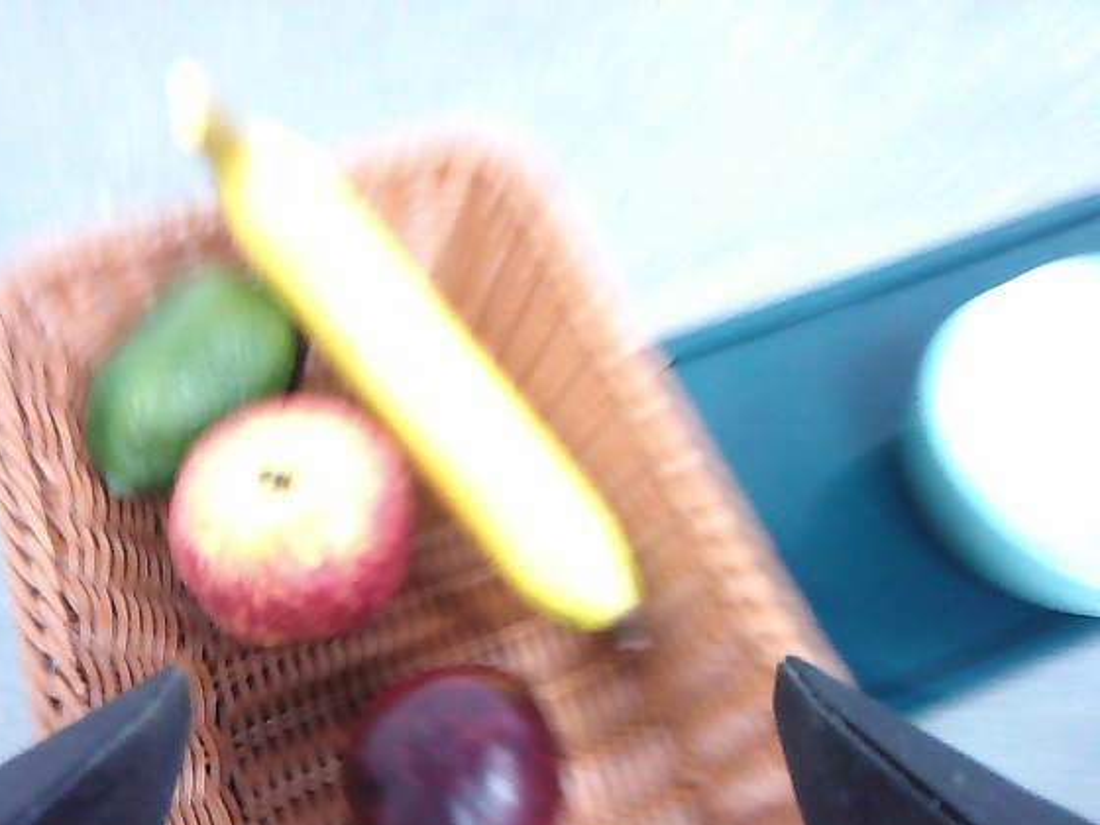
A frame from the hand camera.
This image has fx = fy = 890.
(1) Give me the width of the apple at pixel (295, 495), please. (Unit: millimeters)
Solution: 69 mm
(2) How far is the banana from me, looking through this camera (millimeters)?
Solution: 282 mm
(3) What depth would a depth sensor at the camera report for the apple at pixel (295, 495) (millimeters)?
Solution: 246 mm
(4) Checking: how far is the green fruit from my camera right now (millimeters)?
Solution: 289 mm
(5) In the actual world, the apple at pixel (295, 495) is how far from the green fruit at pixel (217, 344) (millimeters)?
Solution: 73 mm
